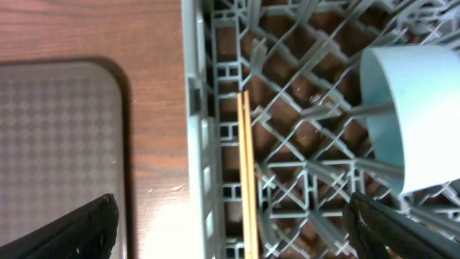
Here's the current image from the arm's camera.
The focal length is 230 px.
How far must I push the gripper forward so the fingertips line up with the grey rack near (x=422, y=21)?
20.2 centimeters from the fingertips.
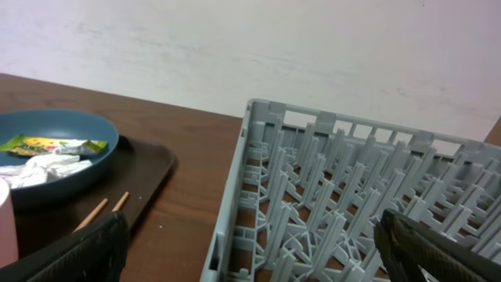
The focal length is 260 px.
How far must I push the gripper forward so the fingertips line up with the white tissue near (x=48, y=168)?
19.9 centimeters from the fingertips.
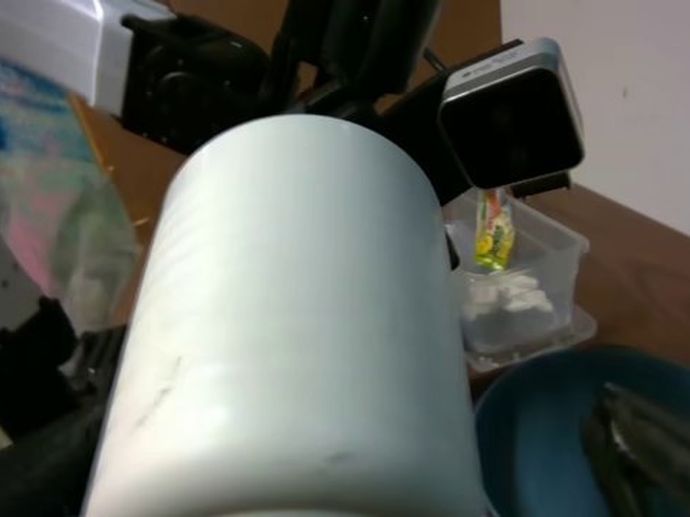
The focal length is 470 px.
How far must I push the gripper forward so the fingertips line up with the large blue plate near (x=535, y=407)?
22.7 centimeters from the fingertips.
